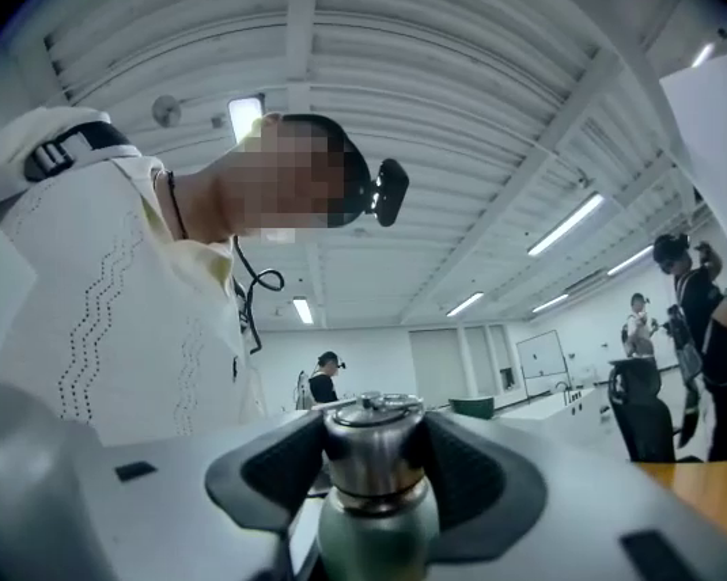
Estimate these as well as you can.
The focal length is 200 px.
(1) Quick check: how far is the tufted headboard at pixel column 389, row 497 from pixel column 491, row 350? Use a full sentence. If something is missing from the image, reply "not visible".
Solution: not visible
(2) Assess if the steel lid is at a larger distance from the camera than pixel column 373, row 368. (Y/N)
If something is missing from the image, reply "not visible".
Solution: N
